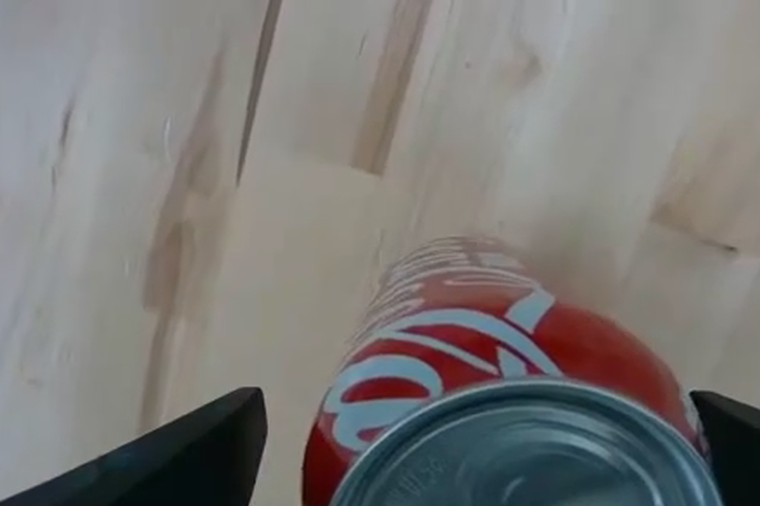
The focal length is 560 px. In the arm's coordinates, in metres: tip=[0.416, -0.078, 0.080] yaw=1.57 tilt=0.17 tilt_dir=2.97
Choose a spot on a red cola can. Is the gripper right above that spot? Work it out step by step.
Red cola can: pixel (512, 499)
Spot straight below the gripper: (478, 414)
Gap right in the picture ≈ 0.004 m
Gap up in the picture ≈ -0.009 m
Picture right, in the arm's axes = (cos(yaw), sin(yaw)) = (cos(1.57), sin(1.57)) = (0.001, 1.000)
Picture up, in the arm's axes = (-sin(yaw), cos(yaw)) = (-1.000, 0.001)
Move = gap right * picture right + gap up * picture up = 0.004 * (0.001, 1.000) + (-0.009) * (-1.000, 0.001) = (0.009, 0.004) m
Goal = tip + move = (0.416, -0.078) + (0.009, 0.004) = (0.425, -0.074) m
Distance to move = sqrt(0.009^2 + 0.004^2) = 0.010 m
Lined up (within 0.02 m)? 0.010 < 0.02, so yes
